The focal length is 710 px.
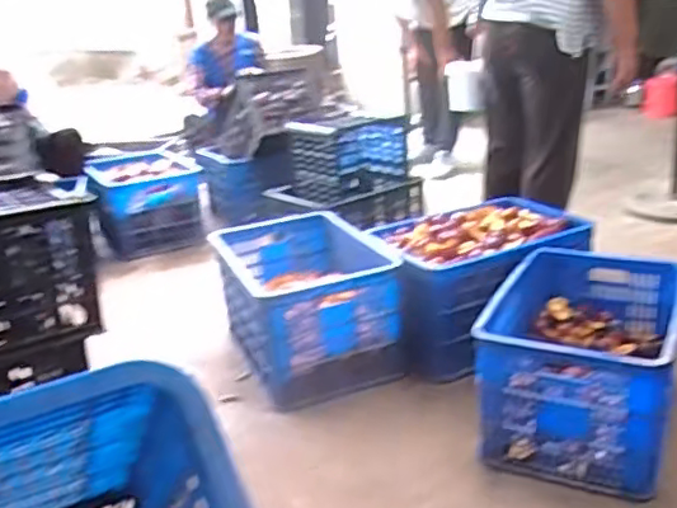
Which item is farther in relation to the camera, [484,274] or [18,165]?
[18,165]

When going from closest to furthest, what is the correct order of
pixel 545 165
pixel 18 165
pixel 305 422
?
pixel 305 422
pixel 545 165
pixel 18 165

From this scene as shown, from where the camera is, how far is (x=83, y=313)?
59.29 inches

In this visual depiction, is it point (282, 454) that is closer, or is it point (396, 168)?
point (282, 454)

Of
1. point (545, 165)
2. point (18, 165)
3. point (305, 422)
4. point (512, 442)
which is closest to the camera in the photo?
point (512, 442)

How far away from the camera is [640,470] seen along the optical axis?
1.292m

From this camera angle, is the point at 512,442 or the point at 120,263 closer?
the point at 512,442

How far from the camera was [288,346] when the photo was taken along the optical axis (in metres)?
1.665

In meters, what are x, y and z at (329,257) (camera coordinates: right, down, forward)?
(-0.026, 0.010, 2.127)

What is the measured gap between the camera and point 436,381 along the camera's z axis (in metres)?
1.709

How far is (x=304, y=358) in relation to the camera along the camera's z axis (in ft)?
5.503

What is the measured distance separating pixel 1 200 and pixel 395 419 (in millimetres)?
994

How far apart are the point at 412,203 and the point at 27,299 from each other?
146.2 cm

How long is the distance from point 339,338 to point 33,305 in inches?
26.35

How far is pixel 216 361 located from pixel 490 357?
100.5cm

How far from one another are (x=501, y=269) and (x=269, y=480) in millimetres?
723

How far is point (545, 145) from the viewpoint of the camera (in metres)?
2.131

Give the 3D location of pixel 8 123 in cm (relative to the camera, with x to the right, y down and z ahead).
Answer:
(-119.0, -47.0, 260.9)

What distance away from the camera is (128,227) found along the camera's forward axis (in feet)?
9.312

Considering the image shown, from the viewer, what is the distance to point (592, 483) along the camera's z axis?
52.06 inches

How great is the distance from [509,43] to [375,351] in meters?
1.062

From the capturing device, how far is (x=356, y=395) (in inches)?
67.90

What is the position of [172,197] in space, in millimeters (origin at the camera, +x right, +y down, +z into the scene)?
(-675, -230, 2908)
